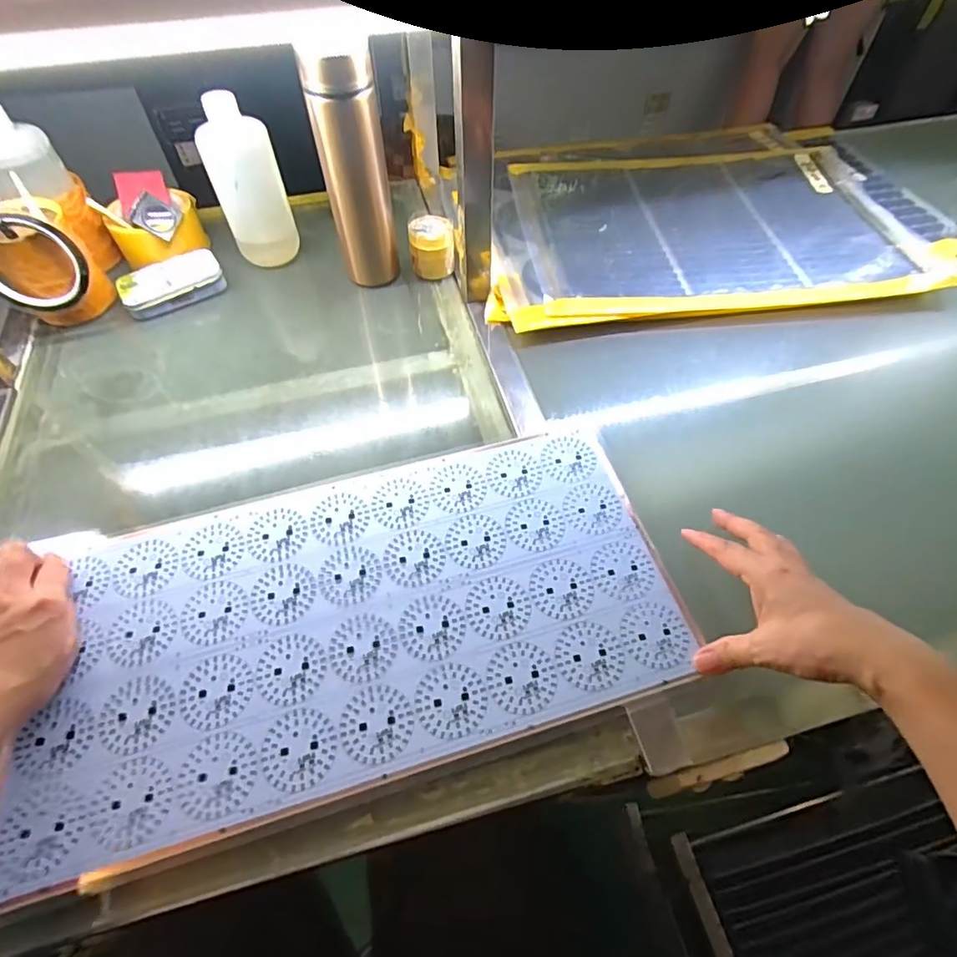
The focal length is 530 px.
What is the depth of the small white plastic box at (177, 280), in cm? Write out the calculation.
Opposite edges: (121, 302), (220, 267)
True size ~ 12.1 cm
Size in pixels = sqrt((220 - 121)**2 + (302 - 267)**2) = 105 px
Depth = focal length * true size / size in pixels = 530 * 12.1 / 105 = 61.1 cm
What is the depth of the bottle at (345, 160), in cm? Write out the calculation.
Opposite edges: (329, 35), (368, 287)
True size ~ 26.5 cm
Size in pixels = sqrt((368 - 329)**2 + (287 - 35)**2) = 255 px
Depth = focal length * true size / size in pixels = 530 * 26.5 / 255 = 55.1 cm
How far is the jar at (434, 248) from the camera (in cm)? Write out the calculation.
Opposite edges: (431, 214), (431, 281)
True size ~ 8.0 cm
Size in pixels = 281 - 214 = 67 px
Depth = focal length * true size / size in pixels = 530 * 8.0 / 67 = 63.3 cm
